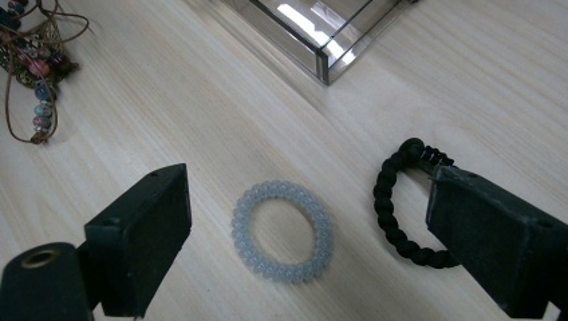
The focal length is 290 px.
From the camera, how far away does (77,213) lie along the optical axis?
165 mm

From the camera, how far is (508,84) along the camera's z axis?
0.155m

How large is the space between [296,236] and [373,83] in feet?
0.309

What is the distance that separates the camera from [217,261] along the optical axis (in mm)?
149

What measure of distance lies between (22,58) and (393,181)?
23.1cm

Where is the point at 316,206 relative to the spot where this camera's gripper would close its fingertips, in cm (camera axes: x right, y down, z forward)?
(0.8, 1.5, 3.4)

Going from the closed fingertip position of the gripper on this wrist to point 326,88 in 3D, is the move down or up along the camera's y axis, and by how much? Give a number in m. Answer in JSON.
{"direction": "up", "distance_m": 0.050}

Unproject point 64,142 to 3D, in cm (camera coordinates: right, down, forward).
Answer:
(-13.4, -1.2, 17.7)

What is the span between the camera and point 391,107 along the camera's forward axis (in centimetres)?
15.9

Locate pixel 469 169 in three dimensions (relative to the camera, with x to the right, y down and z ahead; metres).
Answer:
(0.095, 0.004, 0.147)

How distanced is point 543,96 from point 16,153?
1.001 ft

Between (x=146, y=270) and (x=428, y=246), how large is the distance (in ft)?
0.410

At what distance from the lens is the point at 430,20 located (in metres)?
0.169

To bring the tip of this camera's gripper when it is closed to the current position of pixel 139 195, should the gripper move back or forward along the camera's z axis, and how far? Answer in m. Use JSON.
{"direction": "back", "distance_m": 0.038}

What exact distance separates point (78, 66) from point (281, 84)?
0.137 metres

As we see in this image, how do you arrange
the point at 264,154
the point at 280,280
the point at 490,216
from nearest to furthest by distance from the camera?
the point at 490,216, the point at 280,280, the point at 264,154

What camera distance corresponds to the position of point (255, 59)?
0.176 meters

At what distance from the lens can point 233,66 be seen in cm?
17.7

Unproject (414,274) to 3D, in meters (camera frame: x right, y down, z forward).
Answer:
(0.062, 0.054, 0.137)

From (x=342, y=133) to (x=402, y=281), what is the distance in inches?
3.12

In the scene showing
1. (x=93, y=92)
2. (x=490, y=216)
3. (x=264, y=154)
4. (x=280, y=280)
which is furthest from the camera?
(x=93, y=92)

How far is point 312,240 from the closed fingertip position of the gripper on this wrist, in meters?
0.046

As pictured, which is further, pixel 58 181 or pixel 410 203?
pixel 58 181

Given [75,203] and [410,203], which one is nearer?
[410,203]

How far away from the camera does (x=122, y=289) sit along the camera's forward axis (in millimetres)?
65

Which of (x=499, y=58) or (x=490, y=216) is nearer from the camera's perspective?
(x=490, y=216)

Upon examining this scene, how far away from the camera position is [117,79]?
0.605 feet
